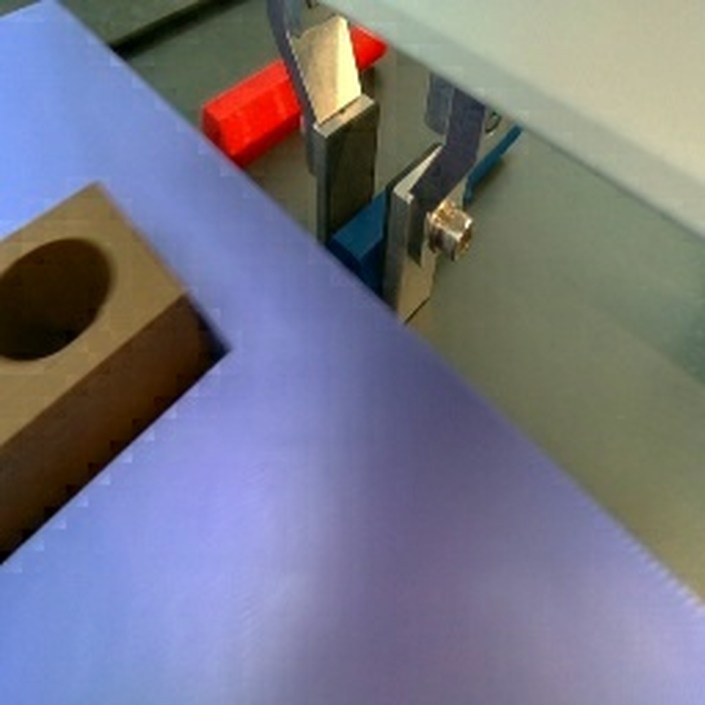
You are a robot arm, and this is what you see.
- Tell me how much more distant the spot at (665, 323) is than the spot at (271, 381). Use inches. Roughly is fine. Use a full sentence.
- Subtracting the depth of the spot at (271, 381) from that of the spot at (665, 323) gives 3 inches.
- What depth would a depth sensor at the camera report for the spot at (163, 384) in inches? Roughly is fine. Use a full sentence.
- The photo places the spot at (163, 384) at a depth of 3 inches.
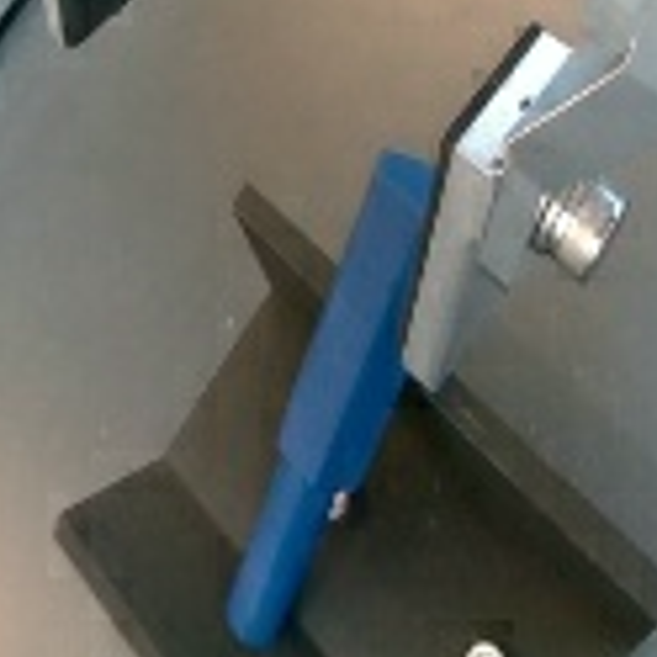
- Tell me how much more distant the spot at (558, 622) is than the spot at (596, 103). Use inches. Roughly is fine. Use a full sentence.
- Subtracting the depth of the spot at (596, 103) from that of the spot at (558, 622) gives 5 inches.
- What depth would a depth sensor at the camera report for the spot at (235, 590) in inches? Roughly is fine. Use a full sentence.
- The photo places the spot at (235, 590) at a depth of 8 inches.
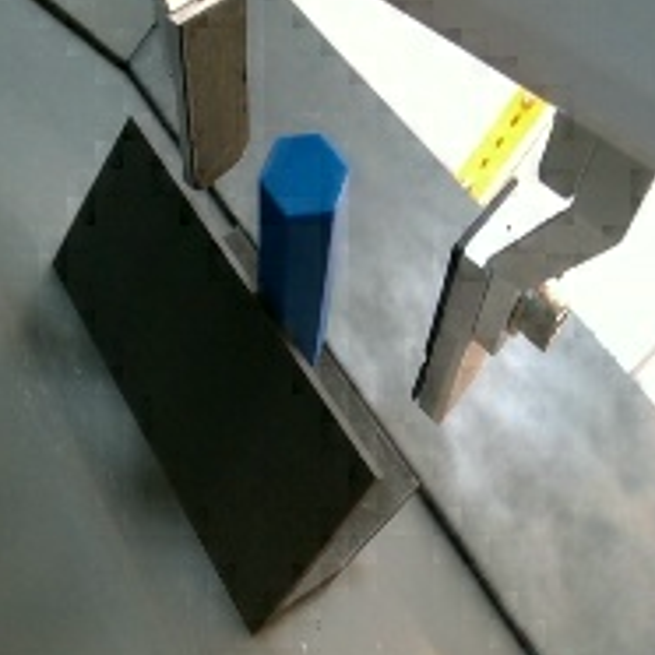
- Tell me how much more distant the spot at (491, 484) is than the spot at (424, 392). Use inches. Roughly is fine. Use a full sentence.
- Subtracting the depth of the spot at (424, 392) from that of the spot at (491, 484) gives 10 inches.
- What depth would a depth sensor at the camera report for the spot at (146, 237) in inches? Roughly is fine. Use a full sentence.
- The photo places the spot at (146, 237) at a depth of 7 inches.
